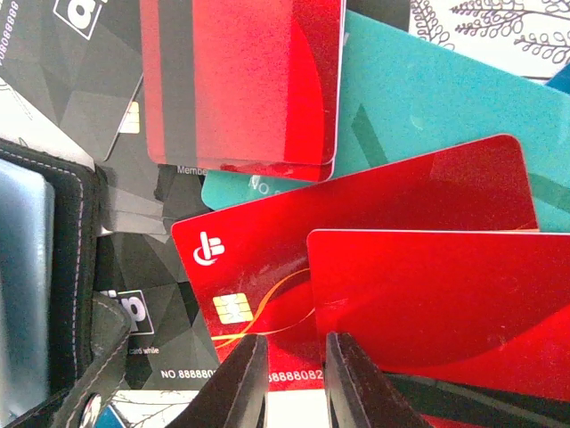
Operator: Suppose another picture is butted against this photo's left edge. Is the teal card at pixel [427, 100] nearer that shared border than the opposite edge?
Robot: no
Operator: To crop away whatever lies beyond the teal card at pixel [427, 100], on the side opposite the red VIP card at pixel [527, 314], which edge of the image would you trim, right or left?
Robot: left
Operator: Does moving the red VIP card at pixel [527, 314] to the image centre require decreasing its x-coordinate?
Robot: yes
